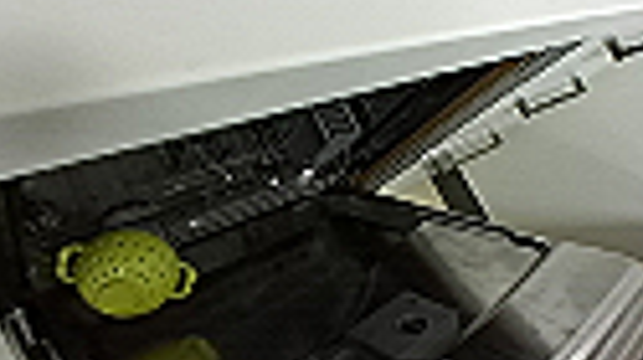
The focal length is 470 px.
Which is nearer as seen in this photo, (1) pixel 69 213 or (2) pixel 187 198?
(1) pixel 69 213

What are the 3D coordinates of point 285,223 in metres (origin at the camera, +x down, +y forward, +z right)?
(0.076, 0.820, -0.061)

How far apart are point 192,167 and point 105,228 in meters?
0.172

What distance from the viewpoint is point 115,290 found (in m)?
0.634

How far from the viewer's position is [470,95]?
2.120 ft

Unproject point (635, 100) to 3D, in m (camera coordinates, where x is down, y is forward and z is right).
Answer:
(-0.150, 0.826, 0.586)

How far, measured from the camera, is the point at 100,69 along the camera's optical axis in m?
0.127

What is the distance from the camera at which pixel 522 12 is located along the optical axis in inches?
9.75

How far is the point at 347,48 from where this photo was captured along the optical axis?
174 millimetres

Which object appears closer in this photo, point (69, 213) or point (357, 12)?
point (357, 12)

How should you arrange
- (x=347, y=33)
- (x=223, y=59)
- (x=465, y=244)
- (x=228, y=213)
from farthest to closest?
(x=228, y=213)
(x=465, y=244)
(x=347, y=33)
(x=223, y=59)

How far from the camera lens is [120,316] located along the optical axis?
2.093 feet

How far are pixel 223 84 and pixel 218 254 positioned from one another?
63.2 cm

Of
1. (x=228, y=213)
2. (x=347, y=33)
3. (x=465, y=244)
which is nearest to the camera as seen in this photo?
(x=347, y=33)

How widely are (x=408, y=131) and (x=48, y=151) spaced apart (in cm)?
67.5

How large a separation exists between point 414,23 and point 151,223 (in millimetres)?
675

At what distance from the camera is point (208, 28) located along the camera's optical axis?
14.8 cm

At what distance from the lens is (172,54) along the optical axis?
0.456ft

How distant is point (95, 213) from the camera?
2.484ft

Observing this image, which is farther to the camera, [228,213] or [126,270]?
[228,213]

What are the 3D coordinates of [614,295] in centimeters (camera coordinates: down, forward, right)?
(11.8, 44.8, 29.9)

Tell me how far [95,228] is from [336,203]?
0.391 metres

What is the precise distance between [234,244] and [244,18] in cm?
64.4
